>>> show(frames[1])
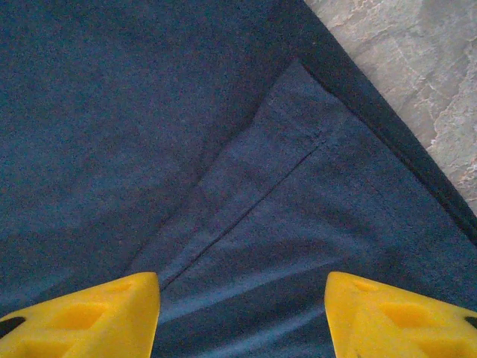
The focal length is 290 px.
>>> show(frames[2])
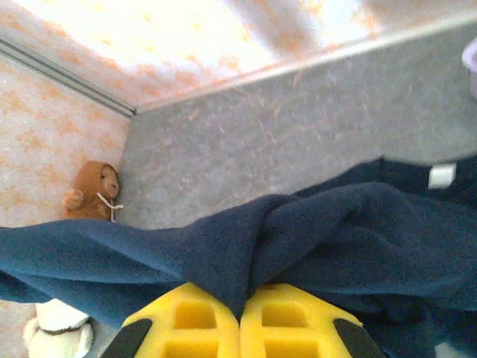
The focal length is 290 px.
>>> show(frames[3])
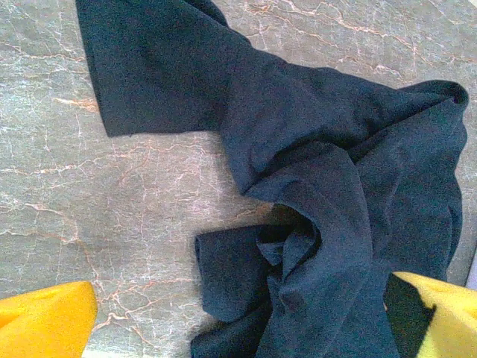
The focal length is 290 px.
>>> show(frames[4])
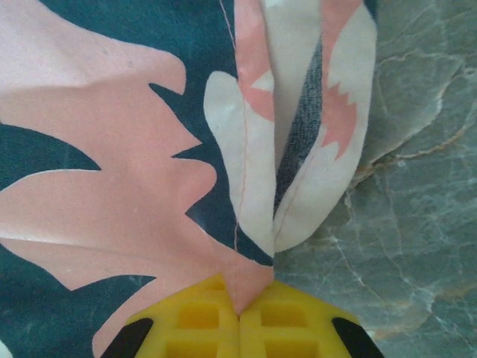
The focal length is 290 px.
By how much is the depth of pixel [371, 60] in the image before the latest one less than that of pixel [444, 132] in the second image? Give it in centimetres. 8
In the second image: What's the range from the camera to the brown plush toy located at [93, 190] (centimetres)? 74
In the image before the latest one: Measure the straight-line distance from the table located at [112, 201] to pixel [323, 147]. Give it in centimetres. 17
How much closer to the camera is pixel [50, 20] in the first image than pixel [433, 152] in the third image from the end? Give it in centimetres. 22
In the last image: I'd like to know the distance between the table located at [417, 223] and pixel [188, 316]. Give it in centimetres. 7
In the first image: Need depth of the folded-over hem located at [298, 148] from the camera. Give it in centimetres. 15
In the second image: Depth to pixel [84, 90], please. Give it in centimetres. 80
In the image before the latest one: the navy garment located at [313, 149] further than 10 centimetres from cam yes
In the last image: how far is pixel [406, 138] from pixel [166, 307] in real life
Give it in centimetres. 7
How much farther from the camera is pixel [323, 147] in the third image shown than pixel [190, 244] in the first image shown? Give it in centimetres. 4
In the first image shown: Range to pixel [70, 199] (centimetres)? 21
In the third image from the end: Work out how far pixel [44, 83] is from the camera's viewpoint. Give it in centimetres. 74
